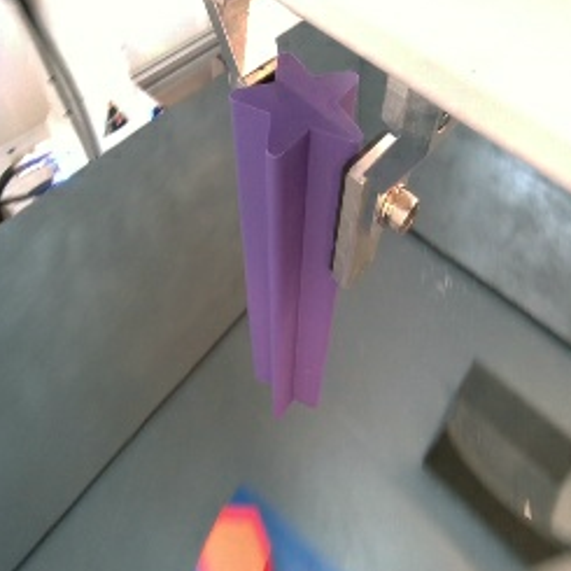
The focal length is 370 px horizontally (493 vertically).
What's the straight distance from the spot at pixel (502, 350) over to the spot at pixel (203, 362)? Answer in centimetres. about 37.9 cm
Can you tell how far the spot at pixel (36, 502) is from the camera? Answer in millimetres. about 349 mm
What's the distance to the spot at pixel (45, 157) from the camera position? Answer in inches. about 21.8 in
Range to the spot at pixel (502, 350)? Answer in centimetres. about 46.5 cm
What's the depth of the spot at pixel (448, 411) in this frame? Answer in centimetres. about 42.0 cm
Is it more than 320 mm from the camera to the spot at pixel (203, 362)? yes
